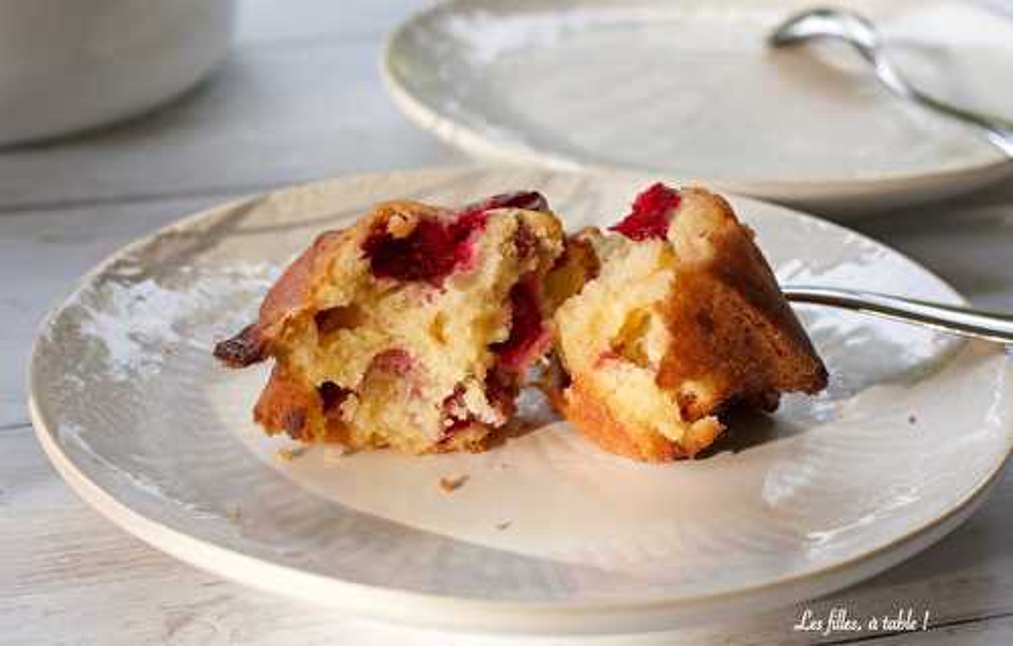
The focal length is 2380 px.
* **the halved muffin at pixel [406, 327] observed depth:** 462 millimetres.
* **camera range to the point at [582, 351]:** 463 millimetres.
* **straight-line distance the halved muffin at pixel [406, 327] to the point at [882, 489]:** 97 millimetres.
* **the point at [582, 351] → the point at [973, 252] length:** 144 millimetres.
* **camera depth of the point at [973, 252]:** 568 millimetres.
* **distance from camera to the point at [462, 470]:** 453 millimetres.
